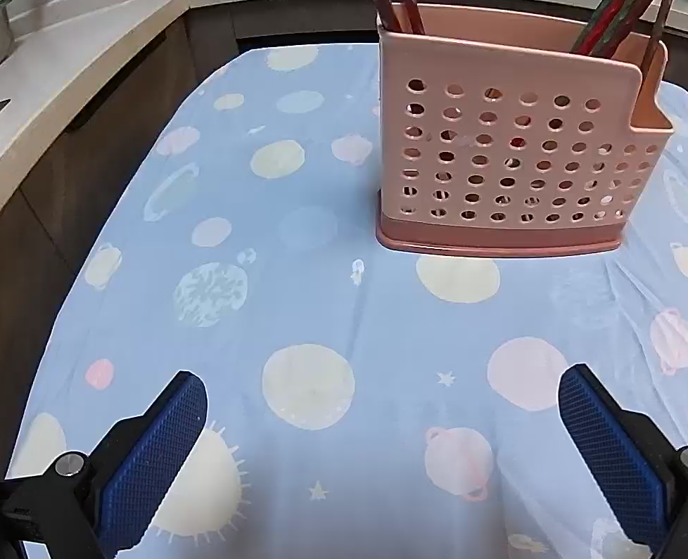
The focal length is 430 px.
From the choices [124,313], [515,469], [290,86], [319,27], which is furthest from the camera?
[319,27]

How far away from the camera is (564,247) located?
0.889ft

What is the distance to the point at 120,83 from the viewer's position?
511 mm

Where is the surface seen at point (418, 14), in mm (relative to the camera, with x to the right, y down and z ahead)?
(40, -149, 209)

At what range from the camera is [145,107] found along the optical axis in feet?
1.957

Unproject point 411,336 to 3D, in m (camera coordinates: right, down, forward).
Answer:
(0.038, 0.033, 0.245)

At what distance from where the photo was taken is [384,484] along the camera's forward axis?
195 millimetres

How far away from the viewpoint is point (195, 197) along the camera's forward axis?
1.082ft

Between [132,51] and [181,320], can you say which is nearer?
[181,320]

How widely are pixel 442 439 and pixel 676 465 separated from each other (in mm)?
154

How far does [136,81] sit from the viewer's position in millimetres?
558

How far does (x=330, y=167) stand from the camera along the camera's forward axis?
0.340 meters

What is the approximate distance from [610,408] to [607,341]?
0.177 meters

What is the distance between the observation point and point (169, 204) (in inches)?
12.85

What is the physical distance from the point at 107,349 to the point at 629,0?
379mm

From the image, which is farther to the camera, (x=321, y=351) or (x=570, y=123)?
(x=321, y=351)

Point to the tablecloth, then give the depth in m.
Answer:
(378, 321), 0.252 m

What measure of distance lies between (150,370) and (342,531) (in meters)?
0.142
